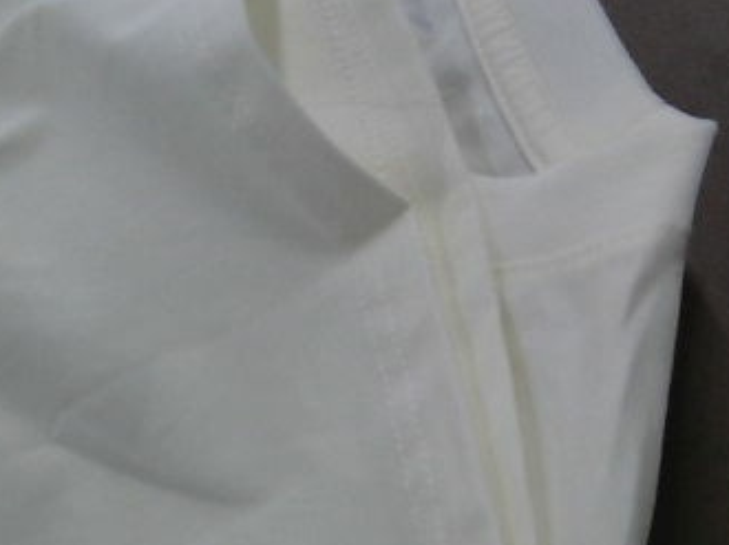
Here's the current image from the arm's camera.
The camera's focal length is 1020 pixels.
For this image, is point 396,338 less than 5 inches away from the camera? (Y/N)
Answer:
N
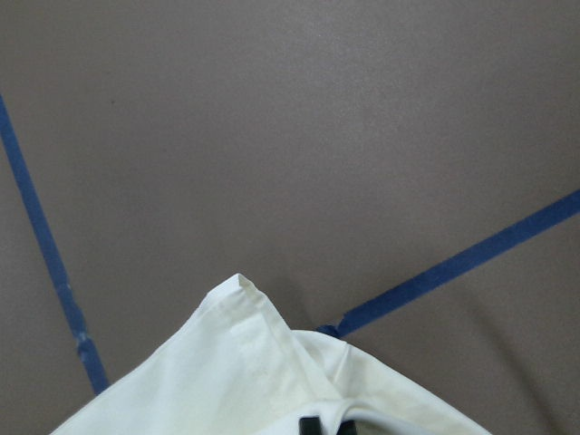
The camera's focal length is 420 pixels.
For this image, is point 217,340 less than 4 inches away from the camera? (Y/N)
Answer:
N
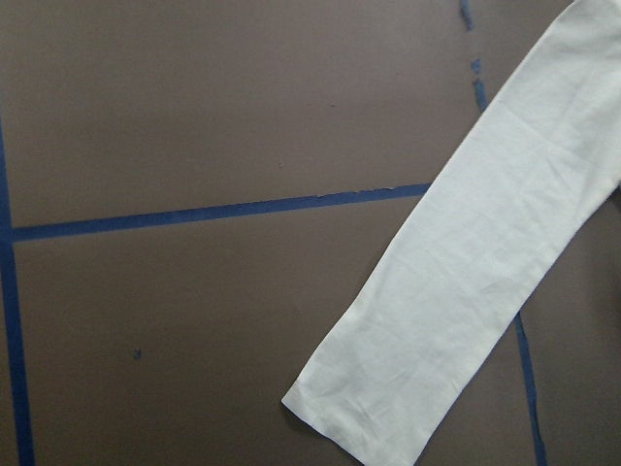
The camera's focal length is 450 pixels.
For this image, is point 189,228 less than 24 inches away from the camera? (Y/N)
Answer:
Y
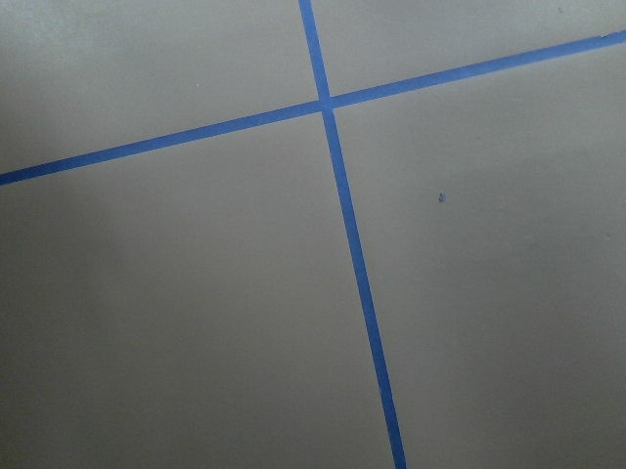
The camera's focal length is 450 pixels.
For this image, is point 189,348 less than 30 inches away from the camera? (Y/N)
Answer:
Y
